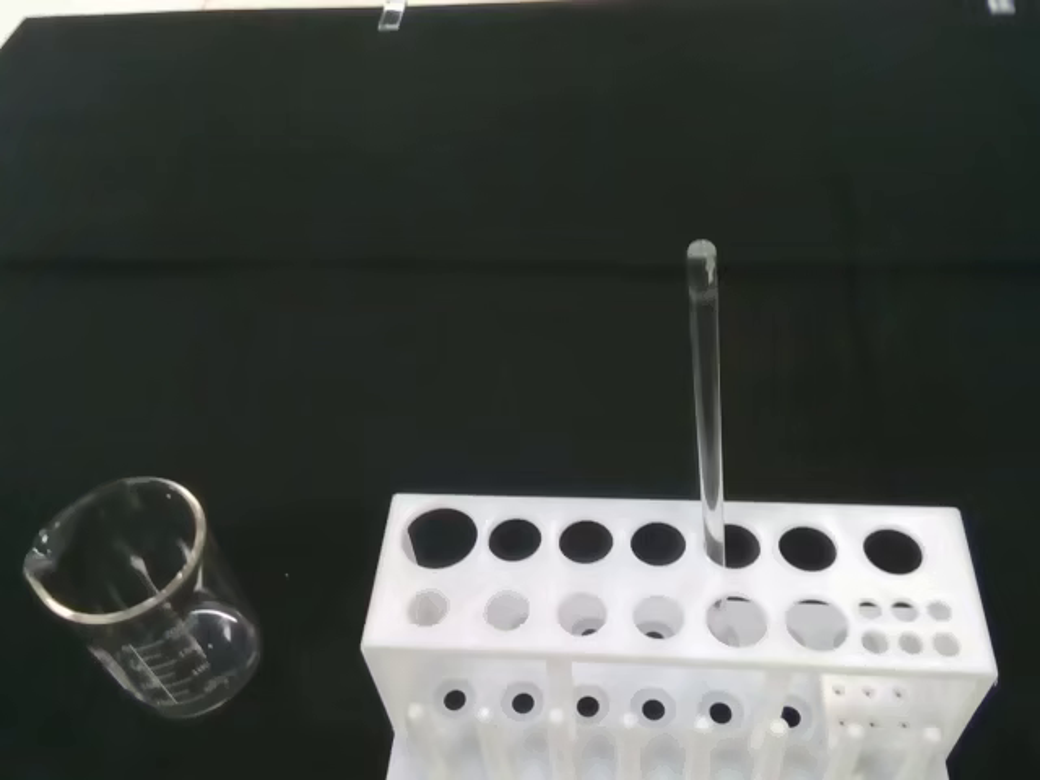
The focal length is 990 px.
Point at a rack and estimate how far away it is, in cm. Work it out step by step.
Pixel: (683, 636)
Endpoints: (363, 636), (988, 636)
Apparent span = 988 - 363 = 625 px
True span ~ 22.5 cm
Depth = focal length * true span / apparent span = 990 * 22.5 / 625 = 35.6 cm
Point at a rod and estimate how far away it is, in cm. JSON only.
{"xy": [706, 398], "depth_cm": 31.1}
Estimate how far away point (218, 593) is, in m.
0.422
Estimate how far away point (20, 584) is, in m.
0.505
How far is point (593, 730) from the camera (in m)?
0.425
